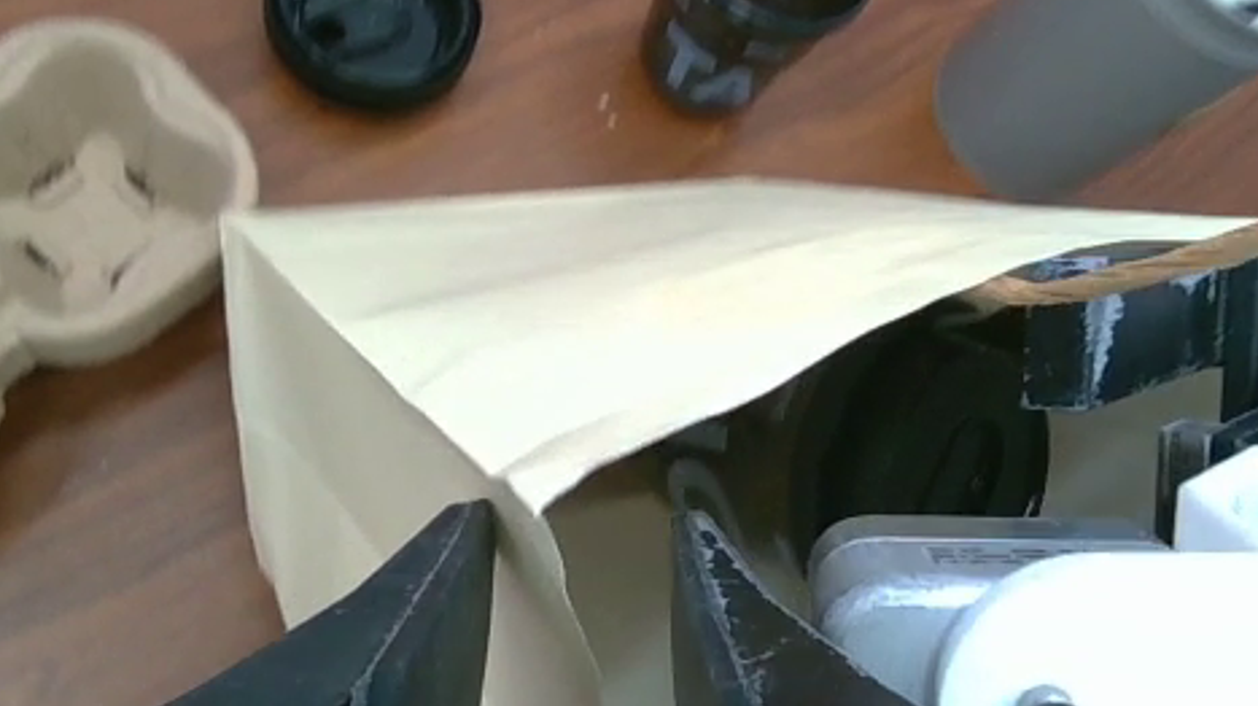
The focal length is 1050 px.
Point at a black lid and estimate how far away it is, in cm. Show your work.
Pixel: (370, 6)
Edges: (265, 9), (480, 9)
Span in the image = 480 - 265 = 215 px
True span ≈ 8.9 cm
Depth = focal length · true span / span in the image = 1050 · 8.9 / 215 = 43.5 cm
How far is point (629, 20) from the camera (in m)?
0.52
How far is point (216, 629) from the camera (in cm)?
37.5
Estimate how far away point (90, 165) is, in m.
0.39
